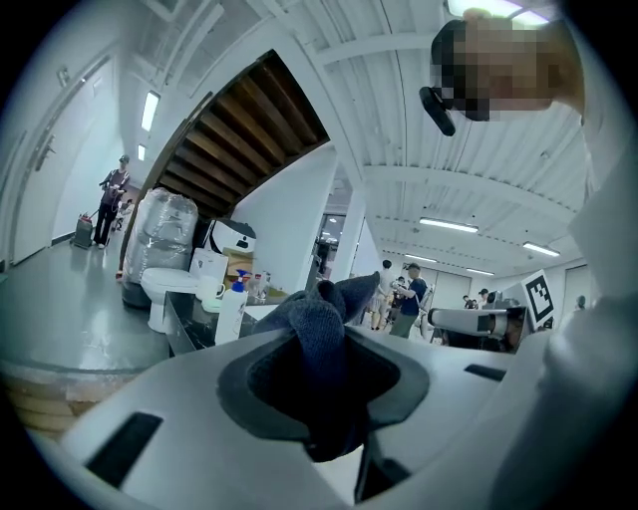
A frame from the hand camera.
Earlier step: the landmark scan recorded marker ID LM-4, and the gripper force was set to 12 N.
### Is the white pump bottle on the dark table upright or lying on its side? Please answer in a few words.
Standing upright

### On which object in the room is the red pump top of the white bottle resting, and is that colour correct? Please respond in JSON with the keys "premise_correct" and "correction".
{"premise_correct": false, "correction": "The pump top of the white bottle is blue, not red, and the bottle stands on a dark table."}

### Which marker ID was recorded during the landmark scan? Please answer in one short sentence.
The recorded marker ID was LM-4.

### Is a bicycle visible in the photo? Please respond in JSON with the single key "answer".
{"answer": "no"}

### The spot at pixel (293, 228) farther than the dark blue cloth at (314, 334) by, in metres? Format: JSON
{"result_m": 1.64}

